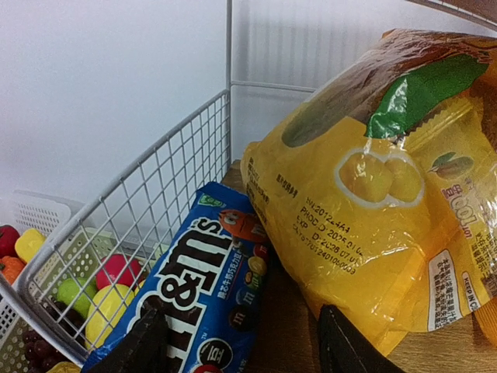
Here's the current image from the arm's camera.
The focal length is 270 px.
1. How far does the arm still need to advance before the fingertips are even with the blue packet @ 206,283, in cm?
Something like 0.9 cm.
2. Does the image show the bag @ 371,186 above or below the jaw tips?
The bag @ 371,186 appears above the jaw tips in the image.
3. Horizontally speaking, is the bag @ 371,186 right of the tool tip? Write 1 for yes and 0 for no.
1
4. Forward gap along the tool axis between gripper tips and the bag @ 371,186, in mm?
16 mm more.
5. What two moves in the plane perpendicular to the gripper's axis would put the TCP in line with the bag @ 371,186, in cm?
Move the gripper 4.6 cm to the right and 5.0 cm up.
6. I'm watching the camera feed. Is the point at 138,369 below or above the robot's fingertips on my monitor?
In the picture, the point at 138,369 is below the robot's fingertips.
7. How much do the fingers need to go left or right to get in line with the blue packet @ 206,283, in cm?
1.3 cm to the left or so.
